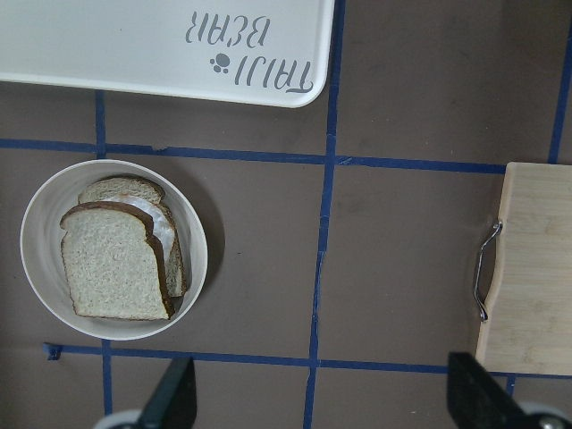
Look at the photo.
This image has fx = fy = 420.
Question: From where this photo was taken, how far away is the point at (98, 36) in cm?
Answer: 41.8 centimeters

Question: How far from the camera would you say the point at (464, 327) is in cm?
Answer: 47.8 centimeters

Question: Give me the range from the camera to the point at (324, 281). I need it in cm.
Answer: 46.9 centimeters

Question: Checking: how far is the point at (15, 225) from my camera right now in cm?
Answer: 46.1 centimeters

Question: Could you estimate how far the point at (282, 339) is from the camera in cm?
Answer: 48.3 centimeters

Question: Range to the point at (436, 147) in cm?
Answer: 43.9 centimeters

